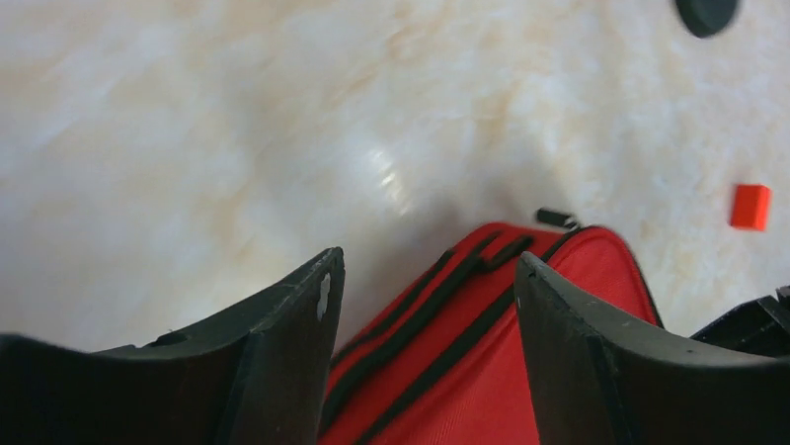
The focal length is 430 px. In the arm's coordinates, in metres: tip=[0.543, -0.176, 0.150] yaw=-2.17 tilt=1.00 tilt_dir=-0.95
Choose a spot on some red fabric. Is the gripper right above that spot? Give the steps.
Red fabric: pixel (472, 409)
Spot straight below the gripper: (326, 246)
Gap right in the image ≈ 0.049 m
Gap up in the image ≈ -0.078 m
Image right, in the arm's axes = (cos(yaw), sin(yaw)) = (cos(-2.17), sin(-2.17)) = (-0.564, -0.826)
Image up, in the arm's axes = (-sin(yaw), cos(yaw)) = (0.826, -0.564)
Move = gap right * image right + gap up * image up = 0.049 * (-0.564, -0.826) + (-0.078) * (0.826, -0.564) = (-0.092, 0.004) m
Goal = tip + move = (0.543, -0.176) + (-0.092, 0.004) = (0.451, -0.172) m
Distance to move = sqrt((-0.092)^2 + 0.004^2) = 0.092 m
Lined up (within 0.02 m)? 0.092 >= 0.02, so no
